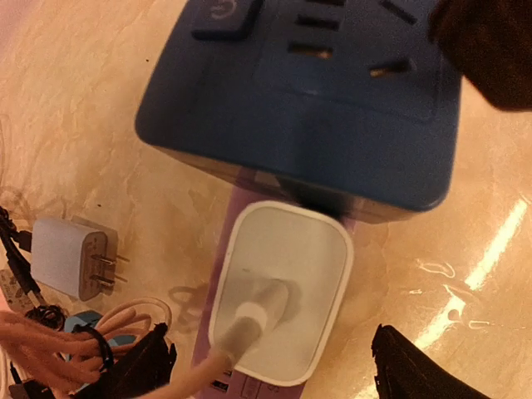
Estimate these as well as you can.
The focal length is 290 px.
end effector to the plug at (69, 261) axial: 2 inches
